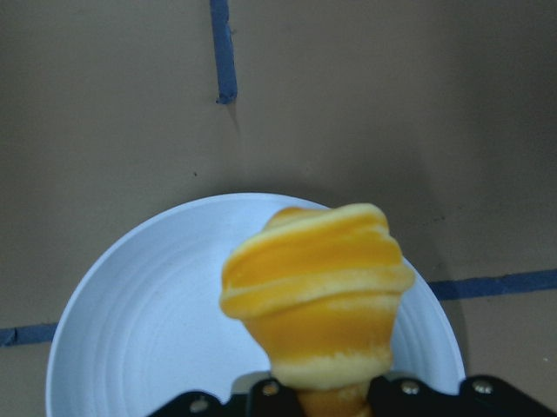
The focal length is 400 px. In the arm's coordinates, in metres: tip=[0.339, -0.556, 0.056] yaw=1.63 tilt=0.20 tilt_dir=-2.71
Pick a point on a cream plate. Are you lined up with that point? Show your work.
Cream plate: pixel (144, 336)
Spot straight below the gripper: (310, 353)
Offset right in the image ≈ -0.090 m
Offset up in the image ≈ -0.006 m (as if seen from straight overhead; perspective puts the point's pixel above the landing spot)
Image right, in the arm's axes = (cos(yaw), sin(yaw)) = (cos(1.63), sin(1.63)) = (-0.059, 0.998)
Image up, in the arm's axes = (-sin(yaw), cos(yaw)) = (-0.998, -0.059)
Move = offset right · image right + offset up · image up = -0.090 · (-0.059, 0.998) + (-0.006) · (-0.998, -0.059) = (0.011, -0.089) m
Target = tip + move = (0.339, -0.556) + (0.011, -0.089) = (0.350, -0.645) m
Length of the move = √(0.011² + (-0.089)²) = 0.090 m
Lined up (within 0.02 m)? 0.090 ≥ 0.02, so no
